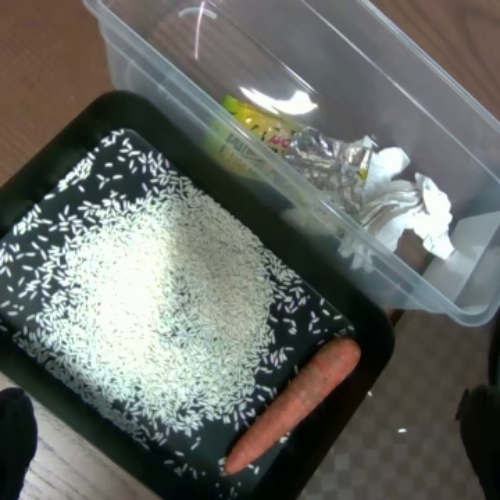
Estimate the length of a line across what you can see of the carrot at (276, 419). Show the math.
Actual size ≈ 12.8 cm
Endpoints: (225, 471), (355, 341)
Size in pixels = √((355 − 225)² + (471 − 341)²) = 184 px
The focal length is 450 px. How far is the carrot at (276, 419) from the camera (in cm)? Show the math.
Distance = focal length × actual size ÷ size in pixels = 450 × 12.8 ÷ 184 = 31.3 cm
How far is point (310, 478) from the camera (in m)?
0.305
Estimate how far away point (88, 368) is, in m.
0.305
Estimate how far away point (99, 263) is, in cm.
31.7
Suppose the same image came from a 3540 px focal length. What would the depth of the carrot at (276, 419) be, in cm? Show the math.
Distance = focal length × actual size ÷ size in pixels = 3540 × 12.8 ÷ 184 = 246.3 cm
